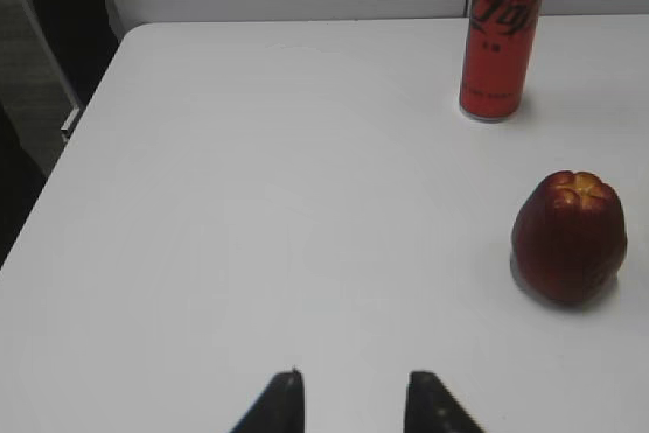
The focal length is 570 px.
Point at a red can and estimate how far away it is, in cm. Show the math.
Pixel: (499, 58)
Endpoints: (464, 55), (528, 62)
Span in the image = sqrt((528 - 464)^2 + (62 - 55)^2) = 64 px
Real span: about 5.2 cm
Distance = focal length * real span / span in the image = 570 * 5.2 / 64 = 46.3 cm
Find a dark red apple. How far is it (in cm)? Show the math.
Pixel: (567, 238)
Endpoints: (566, 308), (572, 172)
Span in the image = sqrt((572 - 566)^2 + (308 - 172)^2) = 136 px
Real span: about 8.9 cm
Distance = focal length * real span / span in the image = 570 * 8.9 / 136 = 37.3 cm
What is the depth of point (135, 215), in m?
0.443
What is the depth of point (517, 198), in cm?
44.7
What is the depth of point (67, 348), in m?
0.371
